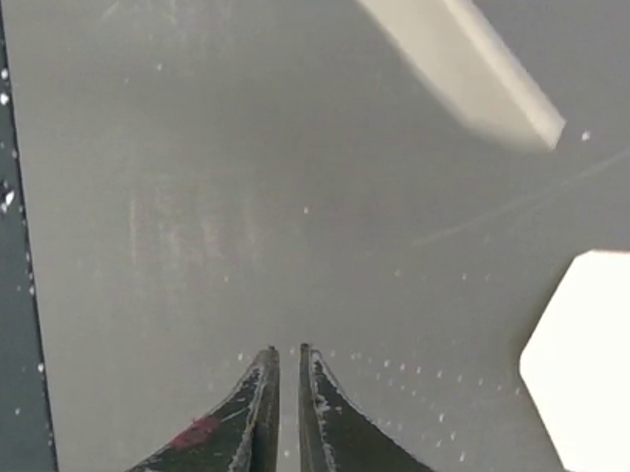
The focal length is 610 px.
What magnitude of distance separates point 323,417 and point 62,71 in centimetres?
38.9

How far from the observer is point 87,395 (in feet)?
1.33

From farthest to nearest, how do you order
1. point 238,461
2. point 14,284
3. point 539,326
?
point 539,326 > point 14,284 > point 238,461

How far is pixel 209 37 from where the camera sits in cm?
43.1

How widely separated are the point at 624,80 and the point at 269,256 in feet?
0.95

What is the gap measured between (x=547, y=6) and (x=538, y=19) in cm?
1.2

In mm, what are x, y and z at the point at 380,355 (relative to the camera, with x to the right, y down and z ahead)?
(46, 85, 425)

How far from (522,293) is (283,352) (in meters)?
0.18

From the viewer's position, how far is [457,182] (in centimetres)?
43.8

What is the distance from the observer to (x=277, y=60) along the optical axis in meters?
0.43

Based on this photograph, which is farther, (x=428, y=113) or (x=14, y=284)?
(x=428, y=113)

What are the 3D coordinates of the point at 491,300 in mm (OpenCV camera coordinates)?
(127, 46, 434)

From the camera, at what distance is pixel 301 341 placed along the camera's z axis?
0.42 metres

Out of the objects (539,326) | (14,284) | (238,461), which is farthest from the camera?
(539,326)

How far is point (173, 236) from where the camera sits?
0.42 metres

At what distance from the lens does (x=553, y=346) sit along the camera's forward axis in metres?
0.43

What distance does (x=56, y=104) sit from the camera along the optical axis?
1.374 feet

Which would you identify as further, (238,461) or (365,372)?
(365,372)

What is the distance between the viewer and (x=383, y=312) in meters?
0.43

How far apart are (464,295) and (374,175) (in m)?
0.11

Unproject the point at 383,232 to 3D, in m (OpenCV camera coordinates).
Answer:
(0.048, -0.002, 0.431)

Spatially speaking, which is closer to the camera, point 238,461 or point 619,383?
point 238,461

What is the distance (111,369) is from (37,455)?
77mm
